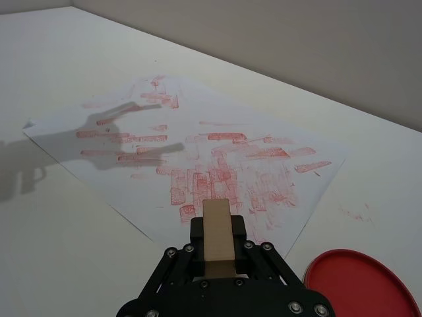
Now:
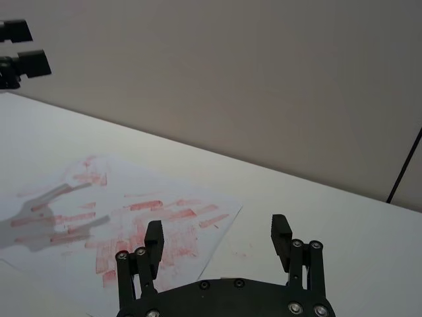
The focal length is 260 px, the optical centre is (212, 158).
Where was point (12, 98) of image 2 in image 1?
[76, 12]
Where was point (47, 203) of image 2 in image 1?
[114, 118]
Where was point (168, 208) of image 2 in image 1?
[253, 143]
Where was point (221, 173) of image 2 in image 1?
[315, 113]
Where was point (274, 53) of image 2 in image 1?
out of view
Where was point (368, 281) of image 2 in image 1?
out of view
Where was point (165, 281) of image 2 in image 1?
[257, 230]
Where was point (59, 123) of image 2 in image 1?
[124, 40]
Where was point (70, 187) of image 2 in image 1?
[138, 106]
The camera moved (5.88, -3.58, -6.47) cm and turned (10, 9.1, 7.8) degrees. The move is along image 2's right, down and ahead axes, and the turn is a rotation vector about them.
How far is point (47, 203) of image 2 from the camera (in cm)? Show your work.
Match in image 1: (114, 118)
Lens distortion: small
Without the rotation = (114, 118) rotated by (-10, -9.1, -7.8) degrees = (63, 180)
Disparity in y = 180 - 203 = -23 px
Pixels from centre = 180 - 158 = 22 px
Depth = (focal length · move down - pixels from centre · move ahead) / disparity = (260 · (-3.58) - 22 · (-6.47)) / (-23) = (-930.8 - (-142.34)) / (-23) = -788.46 / (-23) = 34.3 cm
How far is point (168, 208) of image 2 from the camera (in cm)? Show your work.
Match in image 1: (253, 143)
Lens distortion: small
Without the rotation = (253, 143) rotated by (-10, -9.1, -7.8) degrees = (212, 186)
Disparity in x = 212 - 168 = 44 px
Pixels from centre = 212 - 212 = 0 px
Depth = (focal length · move right - pixels from centre · move ahead) / disparity = (260 · 5.88 - 0 · (-6.47)) / 44 = (1528.8 - 0) / 44 = 1528.8 / 44 = 34.7 cm
